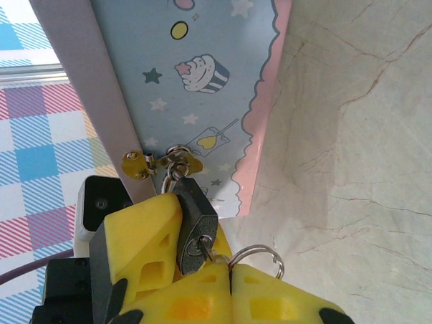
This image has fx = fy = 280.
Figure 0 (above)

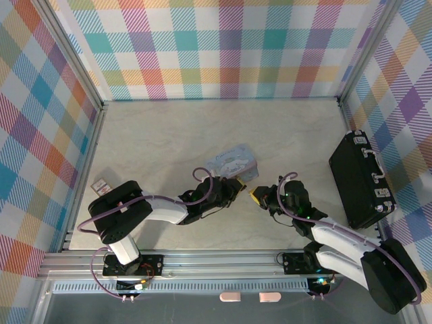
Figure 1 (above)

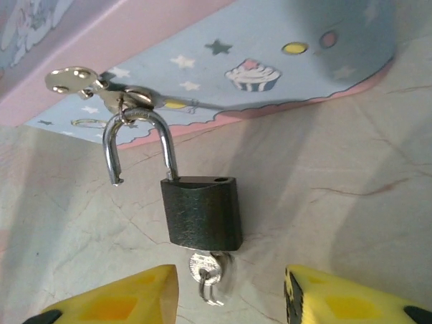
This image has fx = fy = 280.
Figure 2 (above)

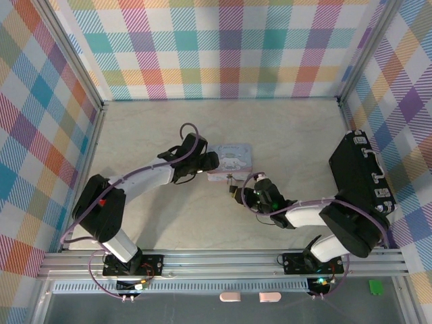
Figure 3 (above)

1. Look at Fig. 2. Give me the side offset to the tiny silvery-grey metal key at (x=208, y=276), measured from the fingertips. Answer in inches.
left by 0.4
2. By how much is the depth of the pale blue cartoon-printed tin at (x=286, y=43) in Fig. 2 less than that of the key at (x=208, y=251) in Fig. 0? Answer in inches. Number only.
1.8
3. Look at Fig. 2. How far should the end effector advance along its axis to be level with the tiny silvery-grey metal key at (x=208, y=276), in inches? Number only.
0.9
